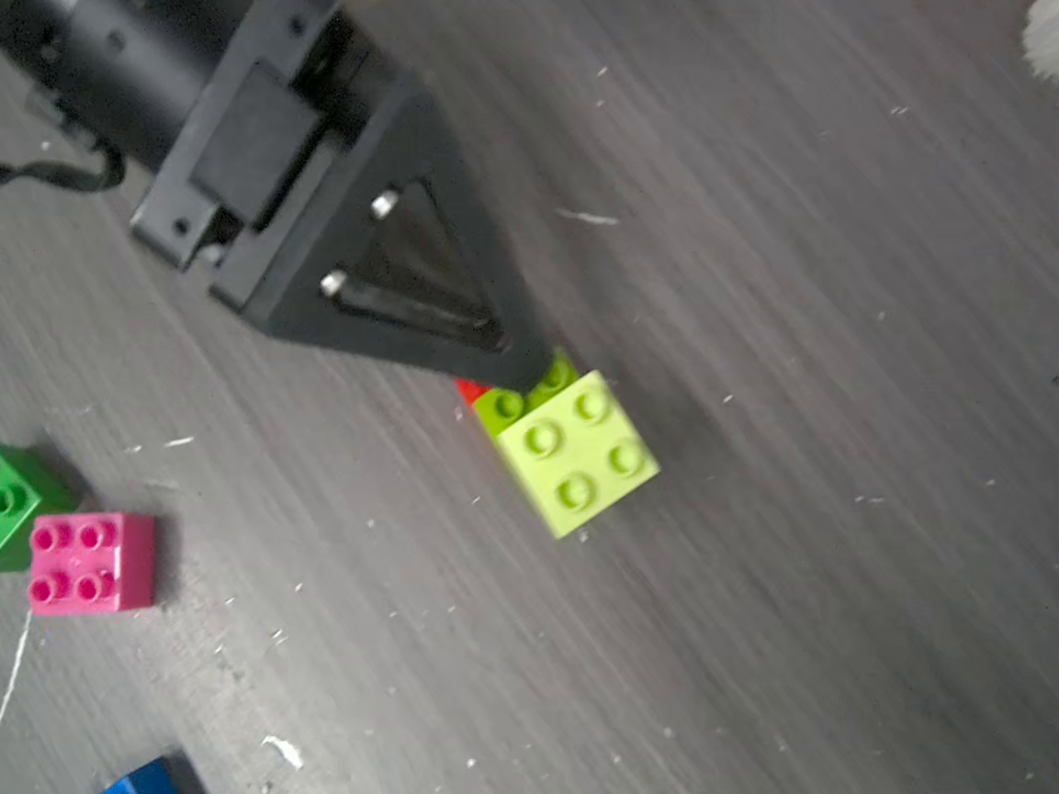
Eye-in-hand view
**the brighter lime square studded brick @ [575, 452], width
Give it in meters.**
0.033 meters.

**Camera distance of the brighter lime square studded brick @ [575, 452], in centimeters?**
16.7 centimeters.

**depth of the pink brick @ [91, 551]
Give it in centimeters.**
20.8 centimeters.

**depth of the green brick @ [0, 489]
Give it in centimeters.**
21.3 centimeters.

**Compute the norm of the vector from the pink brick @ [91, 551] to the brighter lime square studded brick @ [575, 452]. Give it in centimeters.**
16.6 centimeters.

